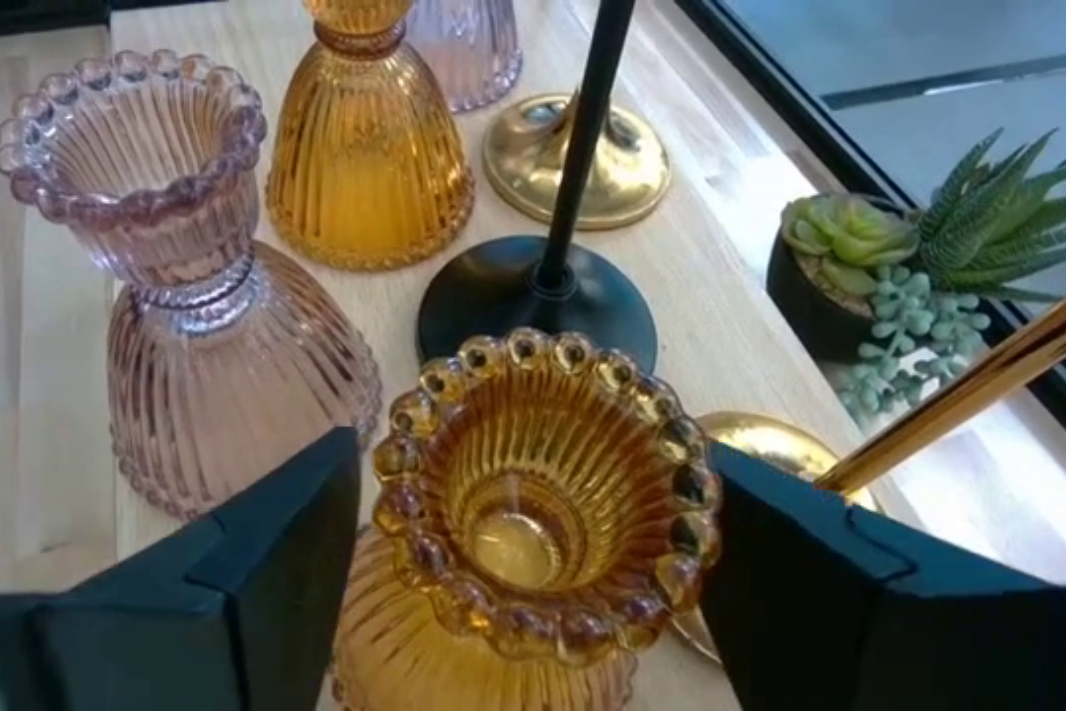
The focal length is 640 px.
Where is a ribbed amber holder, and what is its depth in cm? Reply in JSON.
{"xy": [537, 550], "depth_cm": 8.8}
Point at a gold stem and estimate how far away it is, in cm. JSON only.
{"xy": [1061, 332], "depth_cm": 8.3}
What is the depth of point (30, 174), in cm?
9.3
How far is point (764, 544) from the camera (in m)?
0.08
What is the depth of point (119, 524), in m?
0.15
